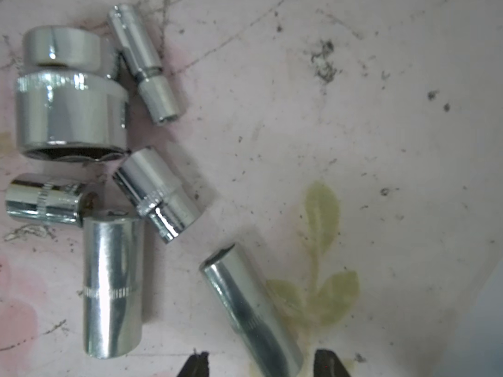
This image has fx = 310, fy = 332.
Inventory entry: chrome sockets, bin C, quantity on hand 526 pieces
### hand lined up w/ the long slim socket at (x=250, y=315) to within 0.02 m? (Y/N)
Y.

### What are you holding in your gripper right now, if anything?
Nothing that can be seen

### how much further does the gripper need to advance to be level with the long slim socket at (x=250, y=315)
0.015 m.

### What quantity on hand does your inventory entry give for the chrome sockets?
526 pieces

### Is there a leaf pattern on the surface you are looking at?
Yes, a faded green one

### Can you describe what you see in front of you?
Several shiny metal sockets of different sizes lie on a pale pinkish surface with a faded leaf pattern and some dark marks. Most are grouped on the left, with one lying apart nearer the bottom middle. Two dark tips show at the bottom edge, on either side of that one.

